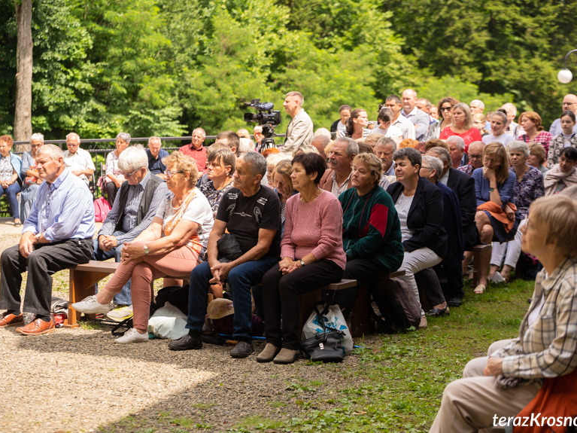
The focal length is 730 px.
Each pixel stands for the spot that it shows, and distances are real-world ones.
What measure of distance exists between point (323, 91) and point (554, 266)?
22.5 m

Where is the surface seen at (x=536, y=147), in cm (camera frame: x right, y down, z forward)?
(302, -84, 890)

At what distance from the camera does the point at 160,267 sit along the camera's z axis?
5780 millimetres

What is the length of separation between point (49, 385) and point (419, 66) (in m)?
28.6

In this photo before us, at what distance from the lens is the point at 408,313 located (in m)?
5.98

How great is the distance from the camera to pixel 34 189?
500 inches

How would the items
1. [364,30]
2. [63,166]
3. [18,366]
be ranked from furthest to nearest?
[364,30]
[63,166]
[18,366]

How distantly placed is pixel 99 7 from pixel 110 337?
674 inches

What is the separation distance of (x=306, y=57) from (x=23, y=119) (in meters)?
11.3

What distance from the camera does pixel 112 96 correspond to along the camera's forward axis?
21811 millimetres

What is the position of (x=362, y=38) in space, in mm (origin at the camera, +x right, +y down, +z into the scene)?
(2998, -7148, 29388)

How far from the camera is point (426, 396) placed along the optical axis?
14.3ft

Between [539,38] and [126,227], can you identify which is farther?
[539,38]

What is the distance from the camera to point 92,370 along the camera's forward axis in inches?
195

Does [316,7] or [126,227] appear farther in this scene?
[316,7]

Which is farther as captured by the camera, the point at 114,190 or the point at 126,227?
the point at 114,190

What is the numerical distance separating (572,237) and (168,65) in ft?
73.4

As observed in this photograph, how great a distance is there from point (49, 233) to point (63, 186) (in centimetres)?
42

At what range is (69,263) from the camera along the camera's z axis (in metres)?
6.27

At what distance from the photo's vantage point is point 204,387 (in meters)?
4.57

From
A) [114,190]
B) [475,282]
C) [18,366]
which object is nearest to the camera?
[18,366]

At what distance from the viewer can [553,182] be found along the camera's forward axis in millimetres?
8208

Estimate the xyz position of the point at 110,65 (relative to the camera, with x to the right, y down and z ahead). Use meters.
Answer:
(-5.25, -4.45, 21.50)
